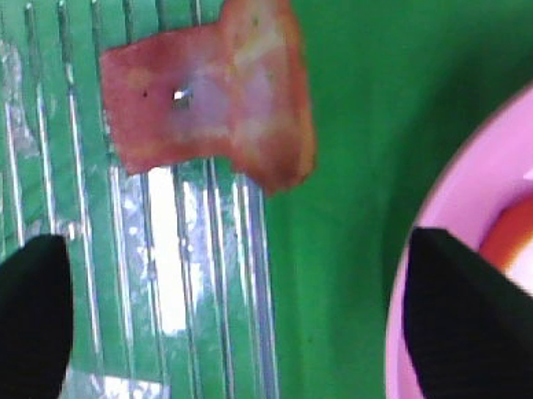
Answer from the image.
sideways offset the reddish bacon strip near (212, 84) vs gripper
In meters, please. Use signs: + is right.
-0.006

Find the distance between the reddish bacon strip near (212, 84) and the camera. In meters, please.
0.222

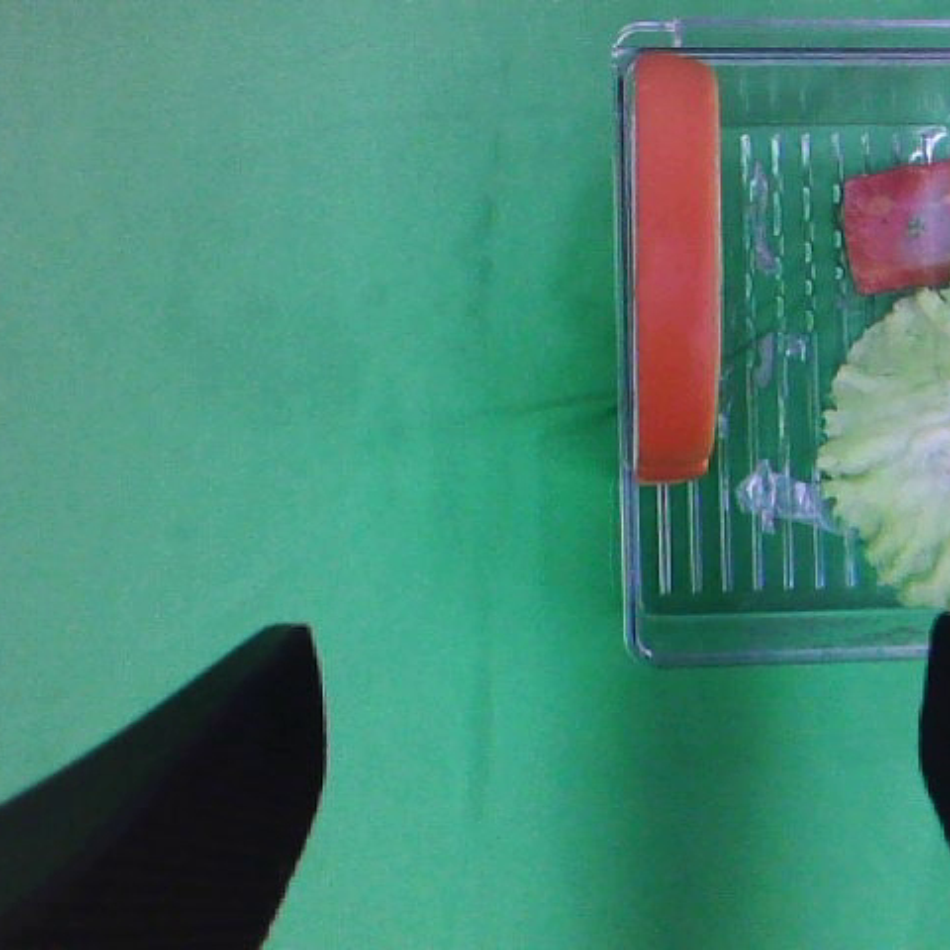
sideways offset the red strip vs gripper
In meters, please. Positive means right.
0.015

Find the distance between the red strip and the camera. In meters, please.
0.226

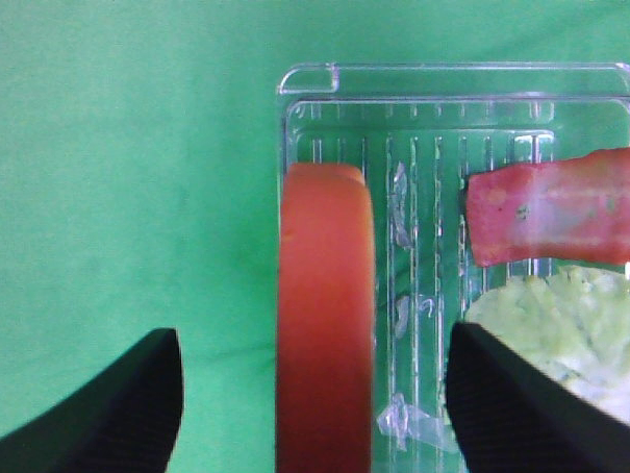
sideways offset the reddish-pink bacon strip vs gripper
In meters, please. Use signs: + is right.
0.108

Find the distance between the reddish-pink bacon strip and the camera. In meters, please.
0.218

